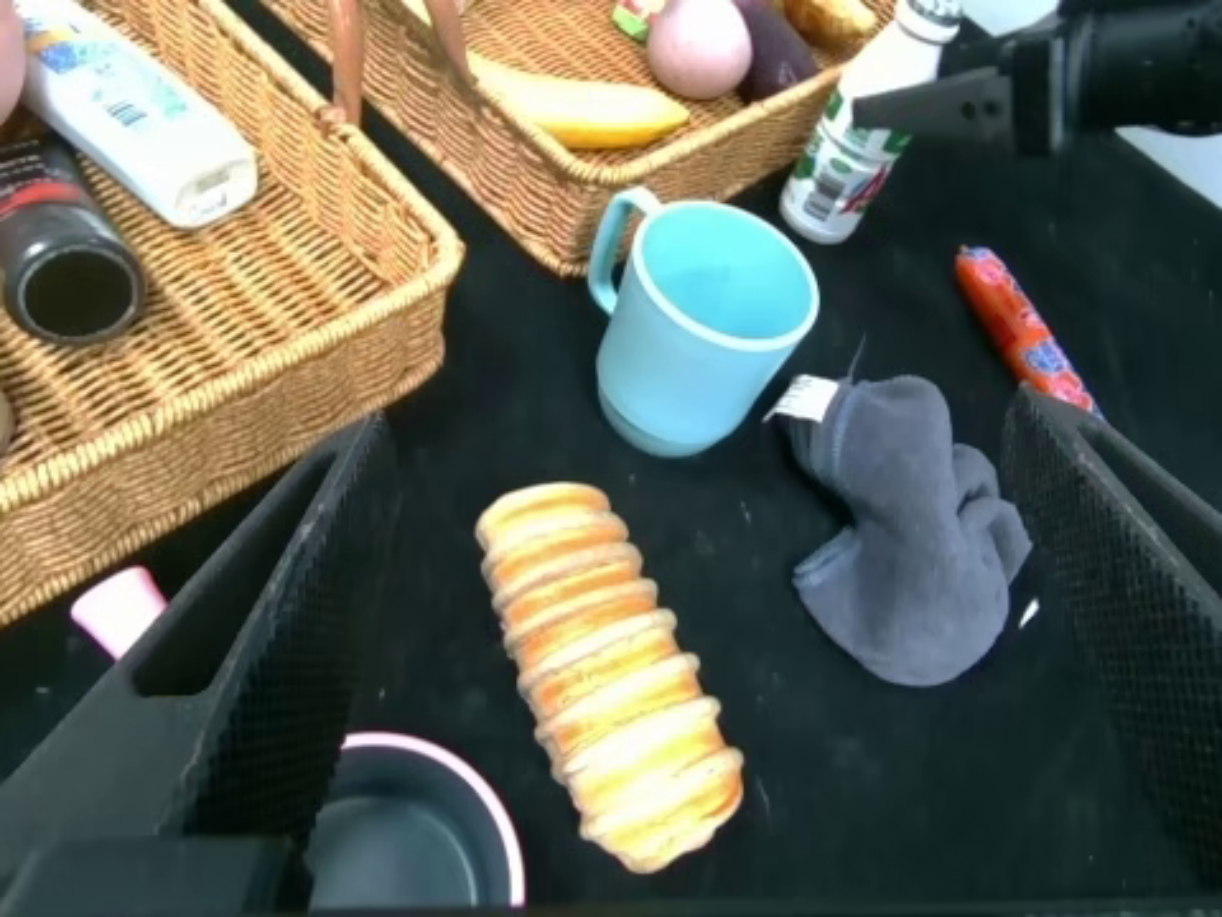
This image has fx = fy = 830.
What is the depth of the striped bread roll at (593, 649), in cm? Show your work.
Actual size ~ 14.0 cm
Edge pixels: (519, 492), (688, 849)
Apparent size = sqrt((688 - 519)**2 + (849 - 492)**2) = 395 px
Distance from the camera = focal length * actual size / apparent size = 830 * 14.0 / 395 = 29.4 cm
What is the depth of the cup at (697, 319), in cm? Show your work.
Actual size ~ 11.2 cm
Edge pixels: (672, 455), (719, 204)
Apparent size = sqrt((719 - 672)**2 + (455 - 204)**2) = 255 px
Distance from the camera = focal length * actual size / apparent size = 830 * 11.2 / 255 = 36.5 cm
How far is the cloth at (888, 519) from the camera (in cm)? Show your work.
Actual size ~ 12.5 cm
Edge pixels: (825, 417), (976, 661)
Apparent size = sqrt((976 - 825)**2 + (661 - 417)**2) = 287 px
Distance from the camera = focal length * actual size / apparent size = 830 * 12.5 / 287 = 36.1 cm
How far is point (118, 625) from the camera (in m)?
0.23
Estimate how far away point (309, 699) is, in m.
0.09
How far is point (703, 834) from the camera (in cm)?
27.4
